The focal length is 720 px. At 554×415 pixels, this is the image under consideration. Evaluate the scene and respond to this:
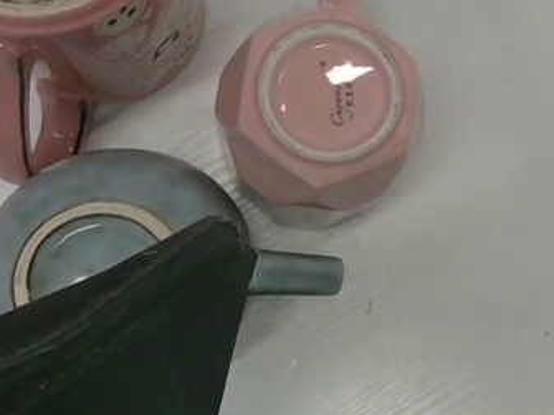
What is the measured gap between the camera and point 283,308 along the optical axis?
34.4cm

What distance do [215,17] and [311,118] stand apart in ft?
0.439

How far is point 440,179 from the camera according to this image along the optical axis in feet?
1.142

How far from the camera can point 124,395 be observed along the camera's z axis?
0.105 meters

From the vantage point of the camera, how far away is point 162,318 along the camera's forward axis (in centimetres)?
11.5

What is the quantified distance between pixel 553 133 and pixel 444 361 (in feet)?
0.419

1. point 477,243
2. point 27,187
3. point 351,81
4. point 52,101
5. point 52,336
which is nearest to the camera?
point 52,336

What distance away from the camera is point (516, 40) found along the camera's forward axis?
1.156 ft

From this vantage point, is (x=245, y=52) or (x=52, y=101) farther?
(x=52, y=101)

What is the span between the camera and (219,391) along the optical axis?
0.470ft

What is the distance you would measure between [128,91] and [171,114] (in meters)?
0.026

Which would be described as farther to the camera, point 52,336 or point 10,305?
point 10,305

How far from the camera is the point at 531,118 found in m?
0.350

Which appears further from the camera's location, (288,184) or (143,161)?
(143,161)

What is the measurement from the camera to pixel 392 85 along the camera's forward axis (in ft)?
0.782

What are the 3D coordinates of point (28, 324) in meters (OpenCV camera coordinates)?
(-0.030, 0.014, 0.099)

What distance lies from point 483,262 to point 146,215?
0.170m

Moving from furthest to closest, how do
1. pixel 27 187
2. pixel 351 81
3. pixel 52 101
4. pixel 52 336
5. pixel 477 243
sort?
1. pixel 477 243
2. pixel 52 101
3. pixel 27 187
4. pixel 351 81
5. pixel 52 336

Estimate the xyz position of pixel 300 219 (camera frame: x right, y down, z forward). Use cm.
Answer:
(1.2, 0.5, 33.6)

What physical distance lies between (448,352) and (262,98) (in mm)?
173

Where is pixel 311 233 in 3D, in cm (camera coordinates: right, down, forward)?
(1.8, 1.2, 34.7)

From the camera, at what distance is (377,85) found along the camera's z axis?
0.788 feet

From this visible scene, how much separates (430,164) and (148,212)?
14.8cm
